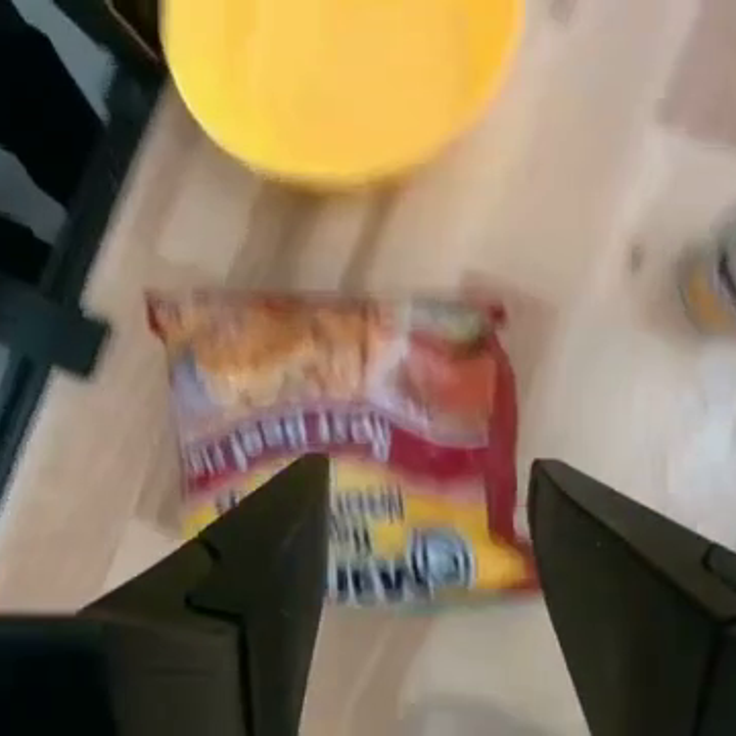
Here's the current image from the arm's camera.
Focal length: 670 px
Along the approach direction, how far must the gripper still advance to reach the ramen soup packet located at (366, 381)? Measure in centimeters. Roughly 9.5 cm.
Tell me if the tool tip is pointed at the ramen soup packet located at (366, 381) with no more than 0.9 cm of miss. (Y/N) N.
